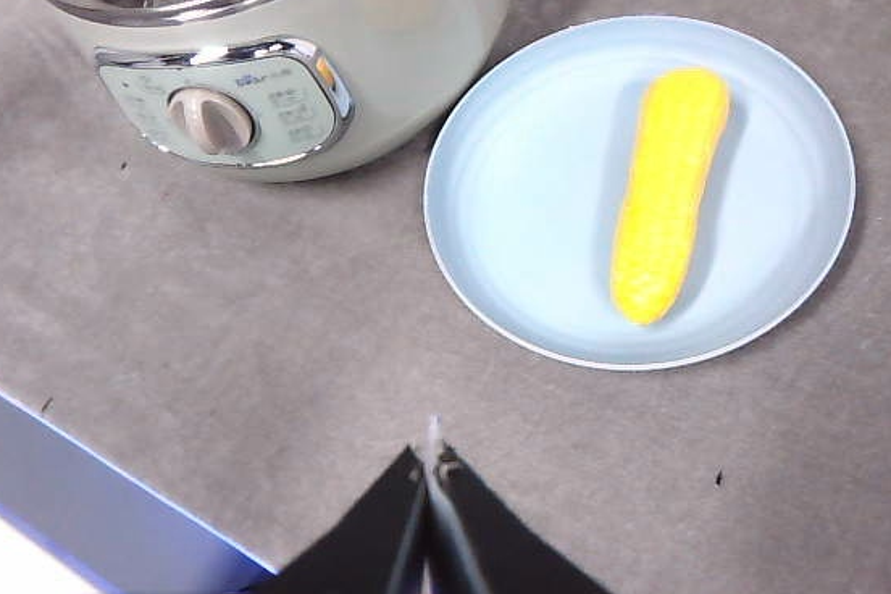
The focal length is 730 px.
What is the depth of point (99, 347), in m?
0.41
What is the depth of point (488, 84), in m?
0.40
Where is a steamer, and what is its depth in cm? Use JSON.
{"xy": [384, 50], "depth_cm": 34.2}
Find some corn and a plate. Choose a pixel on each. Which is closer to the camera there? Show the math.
Corn: pixel (670, 192), depth: about 33.3 cm
Plate: pixel (515, 209), depth: about 38.3 cm
Comparison: 33.3 < 38.3
Answer: corn
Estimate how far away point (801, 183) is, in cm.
35.4
